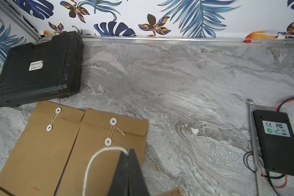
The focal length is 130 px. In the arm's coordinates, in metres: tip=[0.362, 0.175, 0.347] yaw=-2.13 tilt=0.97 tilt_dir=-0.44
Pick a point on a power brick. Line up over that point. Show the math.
Power brick: at (278, 143)
Spot straight below the gripper: (148, 158)
Gap right in the image ≈ 0.328 m
Gap up in the image ≈ 0.033 m
Image right, in the arm's axes = (cos(yaw), sin(yaw)) = (cos(-2.13), sin(-2.13)) = (-0.531, -0.848)
Image up, in the arm's axes = (-sin(yaw), cos(yaw)) = (0.848, -0.531)
Move = gap right × image right + gap up × image up = 0.328 × (-0.531, -0.848) + 0.033 × (0.848, -0.531) = (-0.146, -0.296) m
Target = tip + move = (0.362, 0.175) + (-0.146, -0.296) = (0.216, -0.121) m
Distance to move = √((-0.146)² + (-0.296)²) = 0.330 m
Lined up before the move (within 0.02 m)? 0.330 ≥ 0.02, so no
